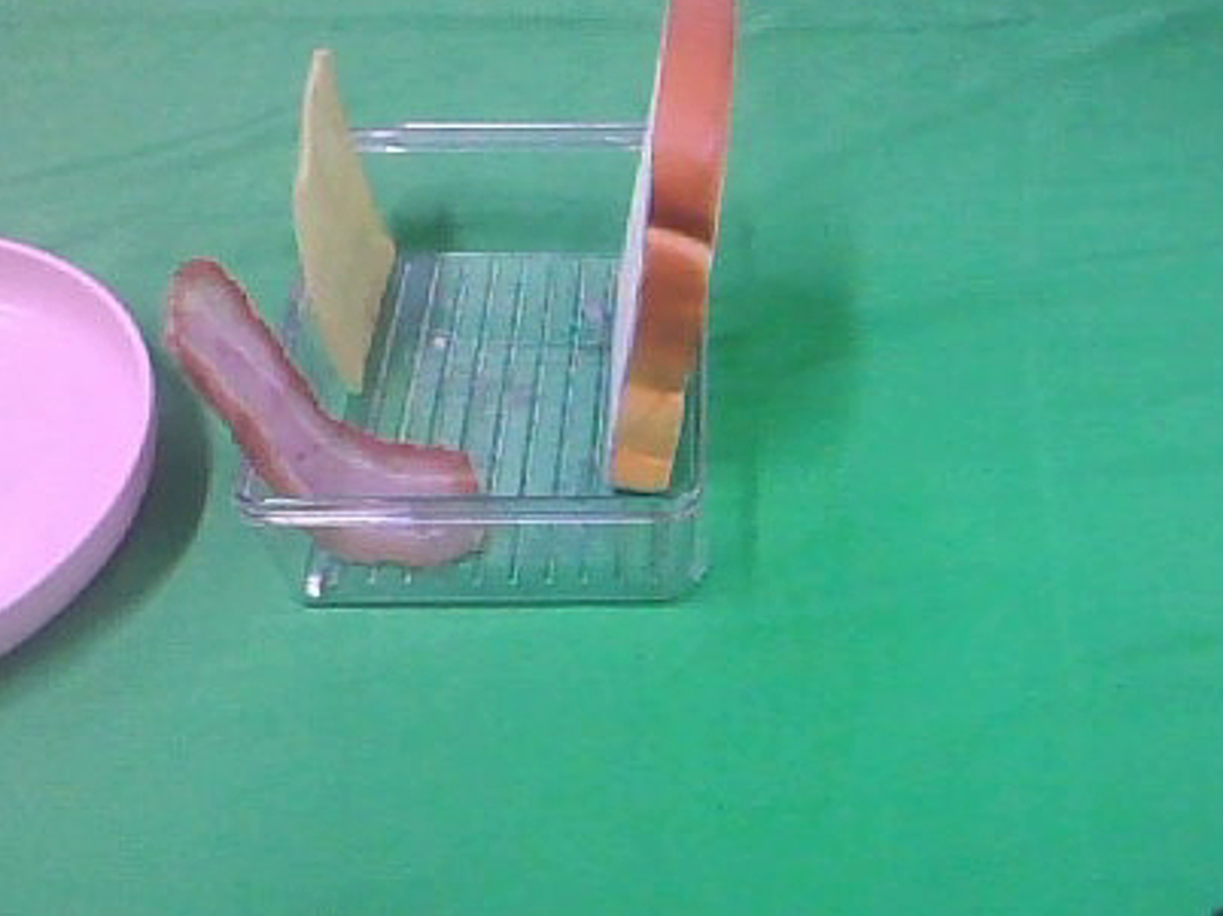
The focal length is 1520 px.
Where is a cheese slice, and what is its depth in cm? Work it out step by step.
Pixel: (345, 248)
Endpoints: (312, 60), (366, 359)
Size in the image = sqrt((366 - 312)^2 + (359 - 60)^2) = 304 px
True size: about 9.7 cm
Depth = focal length * true size / size in the image = 1520 * 9.7 / 304 = 48.5 cm
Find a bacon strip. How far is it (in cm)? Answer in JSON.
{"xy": [311, 458], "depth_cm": 44.8}
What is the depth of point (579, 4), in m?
0.687
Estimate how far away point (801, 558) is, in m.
0.477
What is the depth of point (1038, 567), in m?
0.475
